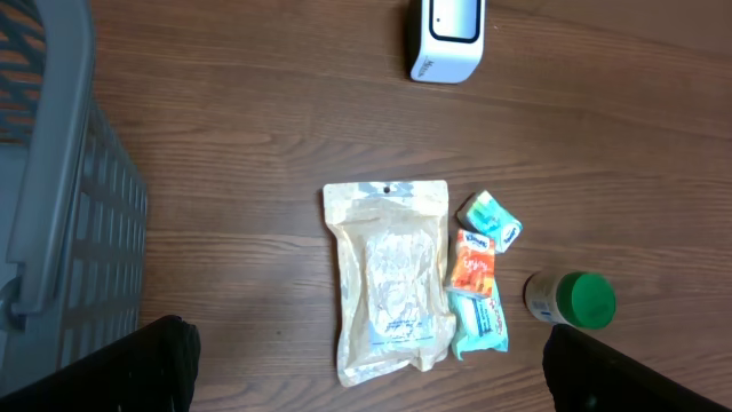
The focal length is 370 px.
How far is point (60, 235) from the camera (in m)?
0.14
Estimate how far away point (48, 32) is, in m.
0.15
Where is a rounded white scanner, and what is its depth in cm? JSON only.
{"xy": [446, 24], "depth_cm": 46.7}
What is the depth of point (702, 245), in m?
0.61
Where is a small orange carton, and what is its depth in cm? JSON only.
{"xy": [471, 278], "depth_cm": 43.6}
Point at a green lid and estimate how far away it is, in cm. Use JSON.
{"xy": [586, 293], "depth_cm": 43.3}
